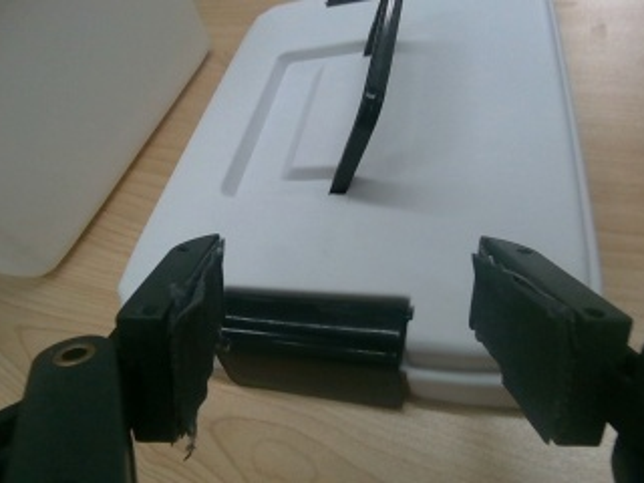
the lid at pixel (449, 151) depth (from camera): 7 inches
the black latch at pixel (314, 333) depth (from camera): 6 inches
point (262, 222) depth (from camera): 7 inches
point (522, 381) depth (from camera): 3 inches
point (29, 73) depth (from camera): 8 inches
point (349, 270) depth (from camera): 6 inches
